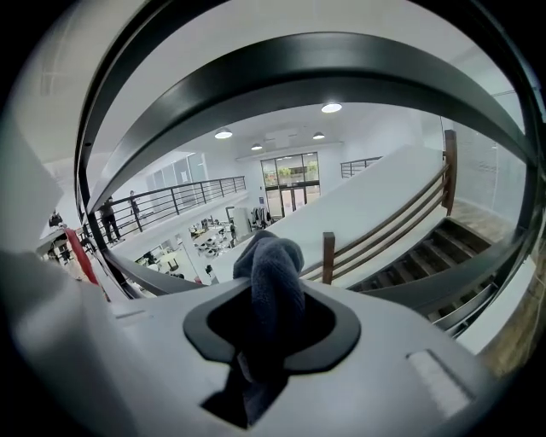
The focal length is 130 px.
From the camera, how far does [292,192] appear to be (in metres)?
7.907

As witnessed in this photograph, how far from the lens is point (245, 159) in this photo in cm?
721.5

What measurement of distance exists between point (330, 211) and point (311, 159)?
650.2cm

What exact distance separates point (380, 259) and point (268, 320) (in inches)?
84.67

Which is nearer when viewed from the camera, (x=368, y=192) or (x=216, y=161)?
(x=368, y=192)

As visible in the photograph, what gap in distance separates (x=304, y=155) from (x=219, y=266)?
705.6 cm

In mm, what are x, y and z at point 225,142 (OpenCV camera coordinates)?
(-2536, -3644, 5642)

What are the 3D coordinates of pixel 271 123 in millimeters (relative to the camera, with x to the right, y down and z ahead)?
(-232, -3976, 4868)

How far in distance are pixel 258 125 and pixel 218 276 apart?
18.742 feet

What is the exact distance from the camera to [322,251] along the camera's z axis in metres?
1.665

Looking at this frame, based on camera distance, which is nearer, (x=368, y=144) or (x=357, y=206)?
(x=357, y=206)

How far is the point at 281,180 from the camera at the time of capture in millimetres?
7778

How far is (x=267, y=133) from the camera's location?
203.26 inches

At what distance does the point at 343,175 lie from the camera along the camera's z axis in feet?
21.513

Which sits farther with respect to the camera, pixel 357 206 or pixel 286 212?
pixel 286 212

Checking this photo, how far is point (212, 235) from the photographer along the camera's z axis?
4.908m

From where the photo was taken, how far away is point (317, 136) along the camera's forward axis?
193.99 inches
